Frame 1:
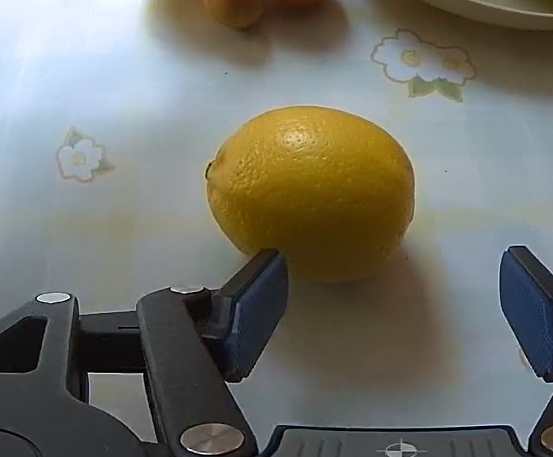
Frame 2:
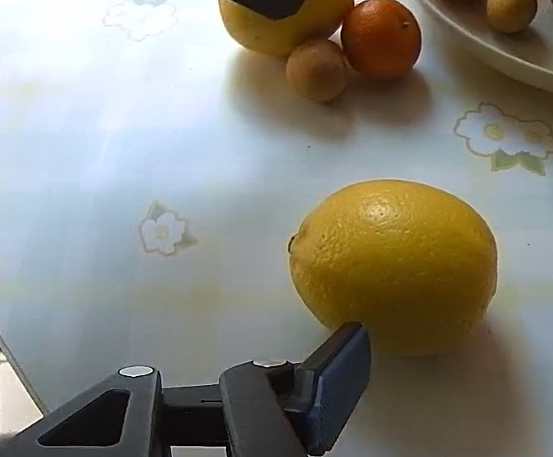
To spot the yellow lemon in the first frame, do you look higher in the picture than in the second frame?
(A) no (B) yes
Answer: (B) yes
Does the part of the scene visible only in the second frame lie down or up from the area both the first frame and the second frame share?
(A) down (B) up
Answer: (B) up
